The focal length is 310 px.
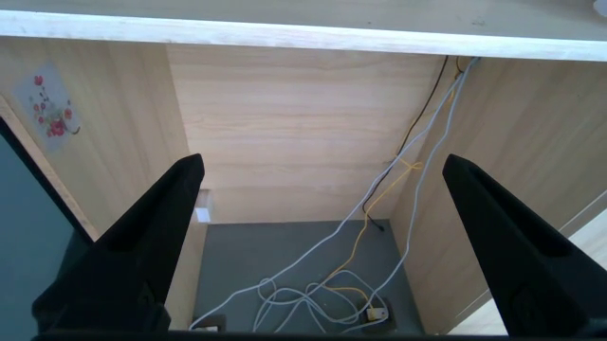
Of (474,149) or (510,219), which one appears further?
(474,149)

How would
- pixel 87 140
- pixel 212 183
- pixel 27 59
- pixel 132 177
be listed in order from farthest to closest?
pixel 212 183, pixel 132 177, pixel 87 140, pixel 27 59

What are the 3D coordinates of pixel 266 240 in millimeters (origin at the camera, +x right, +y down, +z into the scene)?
(-149, 225, 1165)

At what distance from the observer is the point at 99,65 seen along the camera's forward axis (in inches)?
17.06

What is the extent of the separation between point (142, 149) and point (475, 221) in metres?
0.602

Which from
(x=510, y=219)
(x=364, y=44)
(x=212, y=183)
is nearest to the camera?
(x=510, y=219)

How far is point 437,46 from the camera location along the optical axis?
0.261 metres

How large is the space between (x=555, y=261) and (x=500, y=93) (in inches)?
29.52

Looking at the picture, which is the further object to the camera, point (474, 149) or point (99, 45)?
point (474, 149)

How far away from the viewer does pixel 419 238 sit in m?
1.046

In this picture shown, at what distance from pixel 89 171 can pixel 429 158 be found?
0.865 metres

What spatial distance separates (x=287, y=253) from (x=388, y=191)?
1.385ft

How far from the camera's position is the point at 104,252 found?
80 mm

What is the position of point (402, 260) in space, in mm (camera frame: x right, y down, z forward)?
(345, 296, 1150)

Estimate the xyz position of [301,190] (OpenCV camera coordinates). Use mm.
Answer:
(-19, 43, 1099)

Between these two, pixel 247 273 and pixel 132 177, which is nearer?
pixel 132 177

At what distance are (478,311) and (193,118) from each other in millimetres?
874

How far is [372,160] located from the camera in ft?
3.391

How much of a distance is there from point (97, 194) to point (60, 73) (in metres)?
0.166

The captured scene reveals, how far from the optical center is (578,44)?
27.4 cm

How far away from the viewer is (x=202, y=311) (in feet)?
3.280

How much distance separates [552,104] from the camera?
1.925 feet

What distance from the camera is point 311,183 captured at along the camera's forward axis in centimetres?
108.1
